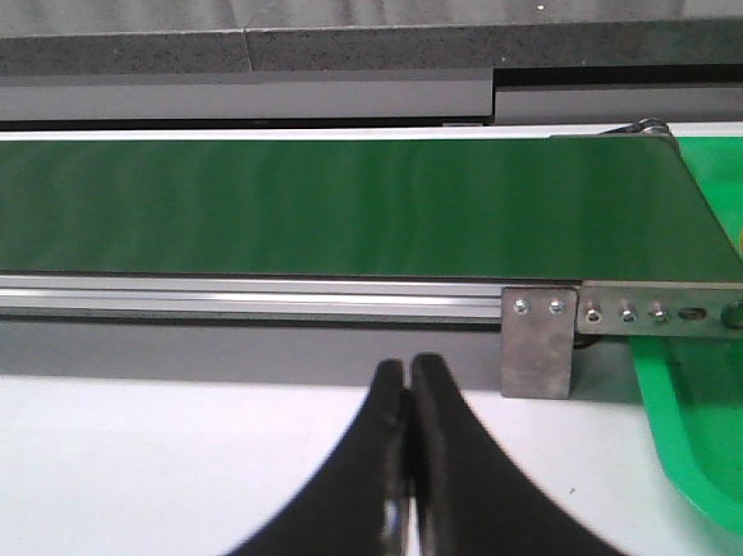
What does the metal bracket measure across? (in m)
0.033 metres wide.
